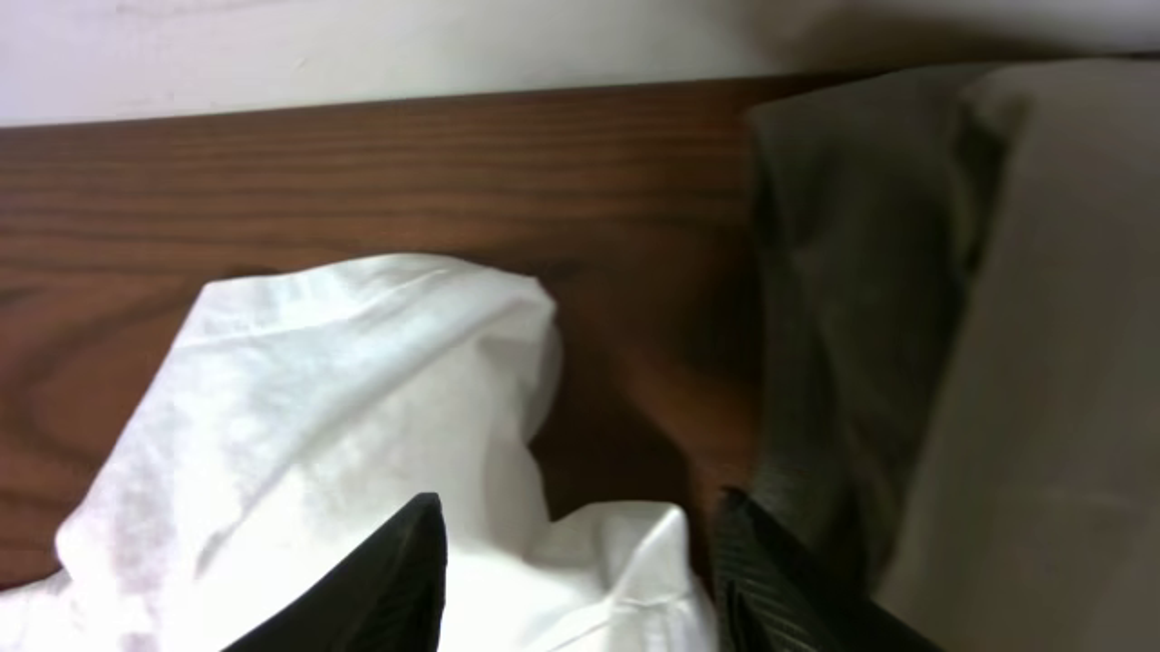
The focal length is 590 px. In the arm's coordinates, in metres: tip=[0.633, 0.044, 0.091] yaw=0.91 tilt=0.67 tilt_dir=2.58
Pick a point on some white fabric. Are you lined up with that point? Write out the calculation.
White fabric: at (348, 395)
Where the gripper would land, going straight down: (594, 509)
Error right in the image ~ -0.079 m
Error up in the image ~ 0.032 m
Image right, in the arm's axes = (cos(yaw), sin(yaw)) = (cos(0.91), sin(0.91)) = (0.614, 0.790)
Image up, in the arm's axes = (-sin(yaw), cos(yaw)) = (-0.790, 0.614)
Move = error right * image right + error up * image up = -0.079 * (0.614, 0.790) + 0.032 * (-0.790, 0.614) = (-0.074, -0.043) m
Goal = tip + move = (0.633, 0.044) + (-0.074, -0.043) = (0.559, 0.001) m
Distance to move = sqrt((-0.074)**2 + (-0.043)**2) = 0.086 m
Lined up (within 0.02 m)? 0.086 >= 0.02, so no
